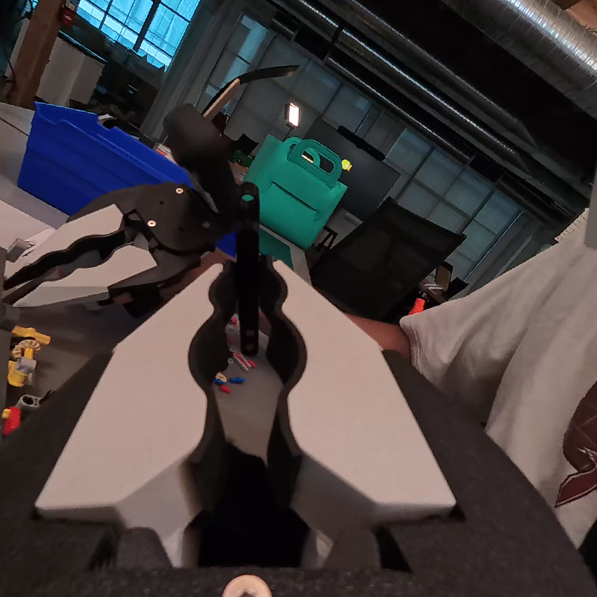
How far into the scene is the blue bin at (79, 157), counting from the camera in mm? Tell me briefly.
It's roughly 479 mm from the lens.
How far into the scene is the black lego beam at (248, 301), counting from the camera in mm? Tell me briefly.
It's roughly 140 mm from the lens.
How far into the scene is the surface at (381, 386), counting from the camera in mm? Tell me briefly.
It's roughly 89 mm from the lens.
